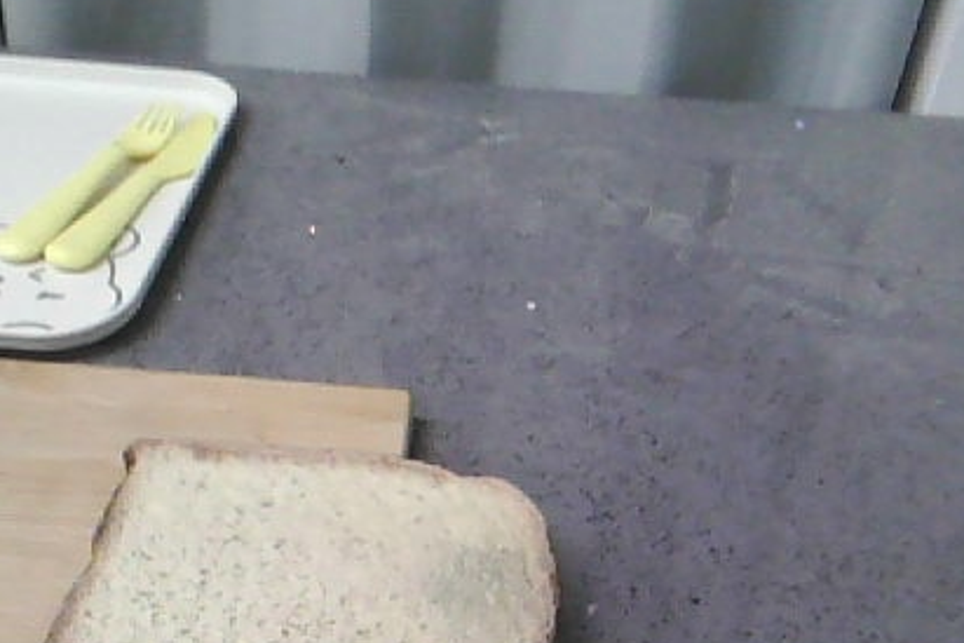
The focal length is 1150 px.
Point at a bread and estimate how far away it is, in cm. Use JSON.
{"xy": [268, 604], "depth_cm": 32.6}
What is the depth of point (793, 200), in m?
0.605
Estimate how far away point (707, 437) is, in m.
0.449
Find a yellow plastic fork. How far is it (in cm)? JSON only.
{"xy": [24, 240], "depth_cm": 50.3}
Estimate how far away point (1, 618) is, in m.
0.338
